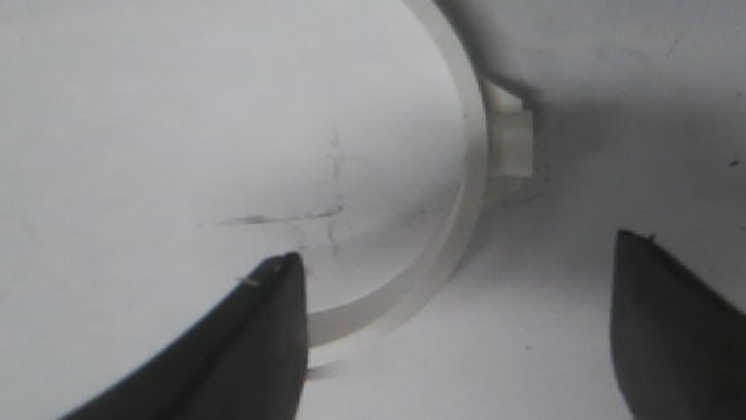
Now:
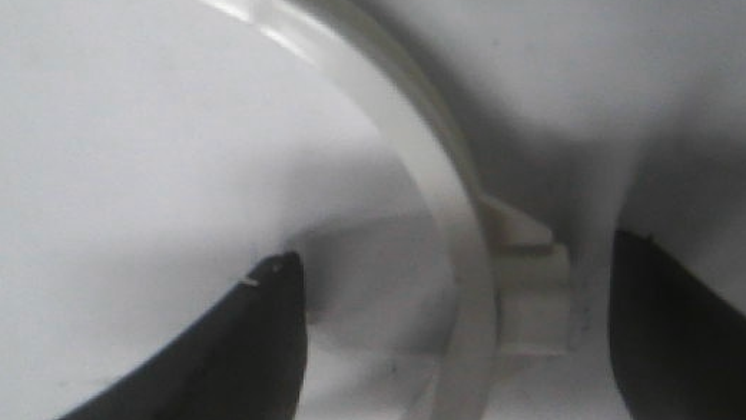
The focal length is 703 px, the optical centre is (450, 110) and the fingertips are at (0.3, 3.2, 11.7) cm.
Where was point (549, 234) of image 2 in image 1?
[521, 103]
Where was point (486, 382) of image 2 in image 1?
[482, 194]
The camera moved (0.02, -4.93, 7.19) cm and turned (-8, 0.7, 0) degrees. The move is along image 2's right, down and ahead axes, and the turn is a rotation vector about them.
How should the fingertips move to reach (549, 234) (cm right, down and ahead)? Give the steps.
In image 1: (521, 103)
Lens distortion: small
Without the rotation = (521, 103) rotated by (8, -0.7, 0) degrees = (513, 4)
Shift in y = 4 - 234 = -230 px
Pixels from centre = 4 - 110 = -106 px
Depth = (focal length × move down - pixels from centre × move ahead) / shift = (703 × (-4.93) - (-106) × 7.19) / (-230) = (-3465.79 - (-762.14)) / (-230) = -2703.65 / (-230) = 11.8 cm
Right of the camera = (x - centre x) × depth / focal length = (549 - 450) × 11.8 / 703 = 1.7 cm
Down from the camera = (y - centre y) × depth / focal length = (234 - 110) × 11.8 / 703 = 2.1 cm
From the fingertips = (right, down, depth) - fingertips = (1.7, 2.1, 11.8) - (0.3, 3.2, 11.7) = (1.4, -1.1, 0.1) cm
Between the fingers? maybe
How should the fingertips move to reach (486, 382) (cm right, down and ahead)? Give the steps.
In image 1: (482, 194)
Lens distortion: small
Without the rotation = (482, 194) rotated by (8, -0.7, 0) degrees = (473, 95)
Shift in y = 95 - 382 = -287 px
Pixels from centre = 95 - 110 = -15 px
Depth = (focal length × move down - pixels from centre × move ahead) / shift = (703 × (-4.93) - (-15) × 7.19) / (-287) = (-3465.79 - (-107.85)) / (-287) = -3357.94 / (-287) = 11.7 cm
Right of the camera = (x - centre x) × depth / focal length = (486 - 450) × 11.7 / 703 = 0.6 cm
Down from the camera = (y - centre y) × depth / focal length = (382 - 110) × 11.7 / 703 = 4.5 cm
From the fingertips = (right, down, depth) - fingertips = (0.6, 4.5, 11.7) - (0.3, 3.2, 11.7) = (0.3, 1.3, 0.0) cm
Between the fingers? maybe
